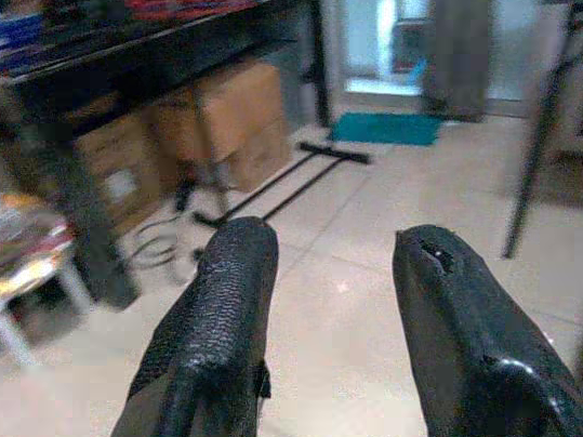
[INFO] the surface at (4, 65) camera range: 105.6 cm
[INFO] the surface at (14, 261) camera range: 105.2 cm
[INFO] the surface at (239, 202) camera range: 167.0 cm
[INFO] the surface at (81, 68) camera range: 105.4 cm
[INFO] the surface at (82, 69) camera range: 105.8 cm
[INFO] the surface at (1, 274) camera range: 103.3 cm
